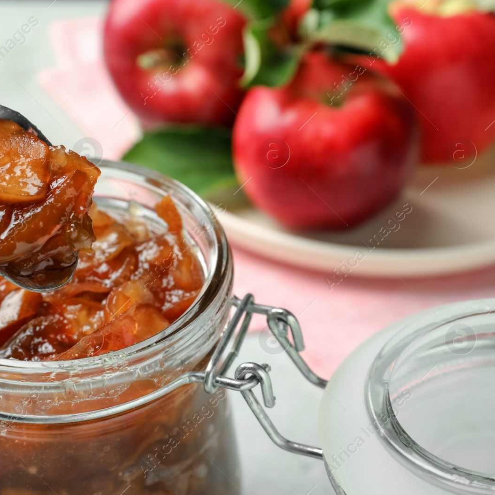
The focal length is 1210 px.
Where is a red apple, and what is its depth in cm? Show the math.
Pixel: (325, 145)
Edges: (236, 169), (416, 121)
Size in the image = sqrt((416 - 236)^2 + (169 - 121)^2) = 186 px
Actual size ≈ 6.9 cm
Depth = focal length * actual size / size in the image = 1210 * 6.9 / 186 = 44.9 cm
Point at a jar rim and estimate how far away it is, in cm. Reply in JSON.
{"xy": [22, 366], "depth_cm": 28.7}
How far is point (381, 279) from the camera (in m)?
0.444
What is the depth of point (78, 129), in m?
0.530
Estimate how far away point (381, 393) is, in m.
0.302
